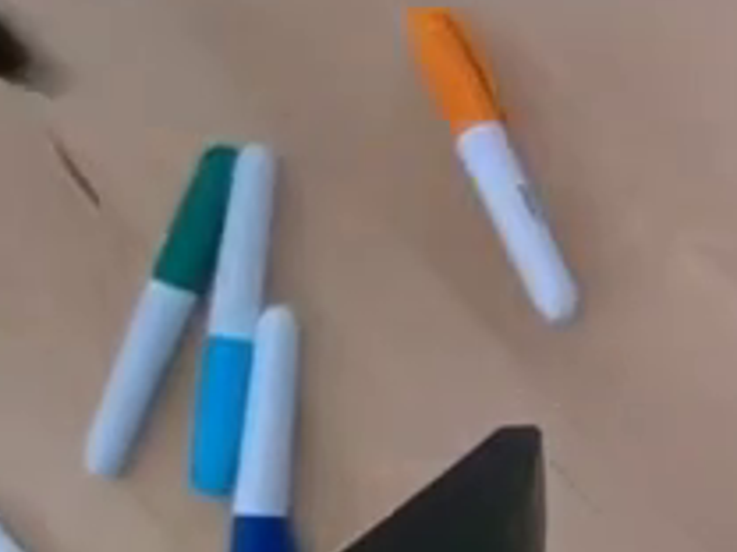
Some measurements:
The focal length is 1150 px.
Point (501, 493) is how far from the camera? Approx. 8.7 cm.
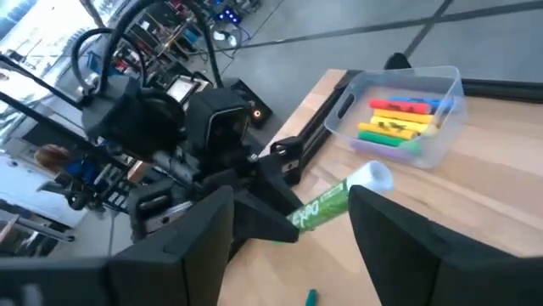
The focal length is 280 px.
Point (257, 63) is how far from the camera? Approx. 328.3 cm.
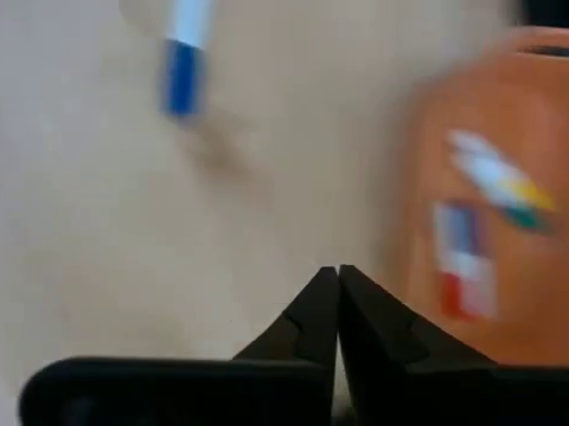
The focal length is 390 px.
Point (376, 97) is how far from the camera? Approx. 23.9 cm.
